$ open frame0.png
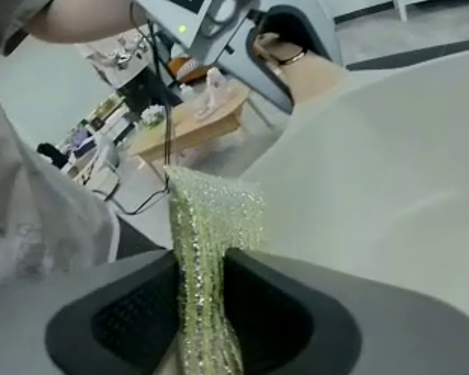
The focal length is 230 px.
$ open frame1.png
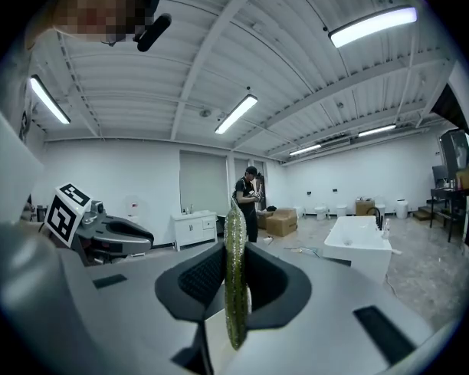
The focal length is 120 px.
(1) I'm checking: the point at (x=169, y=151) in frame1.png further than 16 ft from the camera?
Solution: no
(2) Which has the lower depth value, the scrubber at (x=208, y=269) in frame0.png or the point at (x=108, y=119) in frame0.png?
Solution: The scrubber at (x=208, y=269) in frame0.png is the nearer one.
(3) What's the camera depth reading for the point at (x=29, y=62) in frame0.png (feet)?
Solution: 7.1 ft, roughly.
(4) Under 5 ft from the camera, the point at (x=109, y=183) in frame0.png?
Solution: no
